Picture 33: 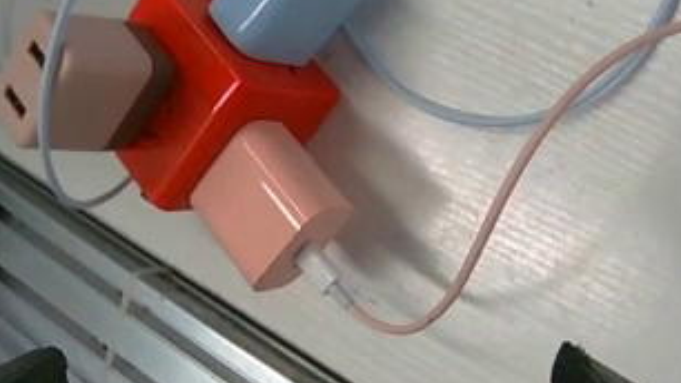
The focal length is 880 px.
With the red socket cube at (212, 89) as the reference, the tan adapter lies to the left in the picture.
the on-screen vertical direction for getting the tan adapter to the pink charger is down
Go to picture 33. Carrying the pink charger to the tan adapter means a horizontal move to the left in the frame.
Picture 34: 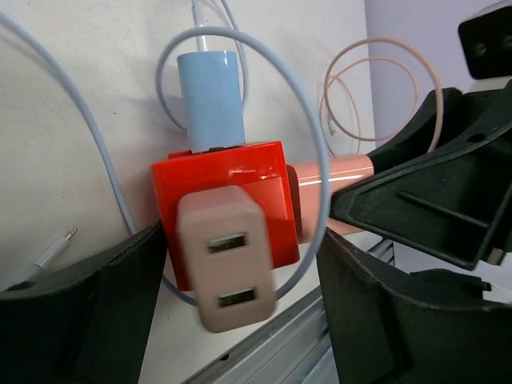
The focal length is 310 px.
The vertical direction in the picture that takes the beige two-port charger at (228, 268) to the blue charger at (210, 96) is up.
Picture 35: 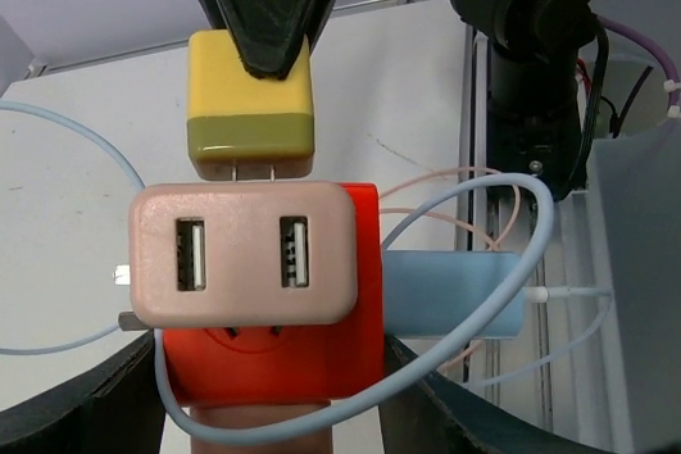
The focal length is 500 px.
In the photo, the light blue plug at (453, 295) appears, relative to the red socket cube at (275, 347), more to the right.
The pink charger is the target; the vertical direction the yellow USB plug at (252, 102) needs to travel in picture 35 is down.
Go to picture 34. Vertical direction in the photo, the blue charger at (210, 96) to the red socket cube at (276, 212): down.
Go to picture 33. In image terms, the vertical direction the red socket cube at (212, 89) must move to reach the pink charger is down.
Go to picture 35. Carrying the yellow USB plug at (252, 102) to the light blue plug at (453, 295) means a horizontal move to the right in the frame.
